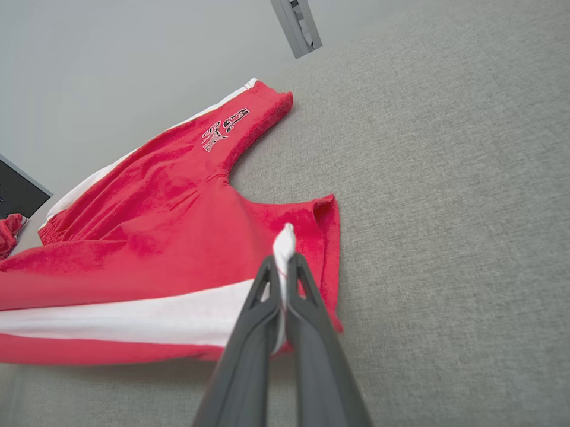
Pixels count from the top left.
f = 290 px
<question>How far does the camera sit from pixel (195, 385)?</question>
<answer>It's about 14.9 cm away.</answer>
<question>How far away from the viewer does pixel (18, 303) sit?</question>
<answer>19.2 cm from the camera.</answer>
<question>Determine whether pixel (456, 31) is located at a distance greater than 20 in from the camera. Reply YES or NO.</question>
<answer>NO</answer>
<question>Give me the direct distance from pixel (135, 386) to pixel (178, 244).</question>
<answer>About 9.2 cm.</answer>
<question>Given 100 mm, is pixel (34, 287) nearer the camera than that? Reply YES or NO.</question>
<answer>NO</answer>
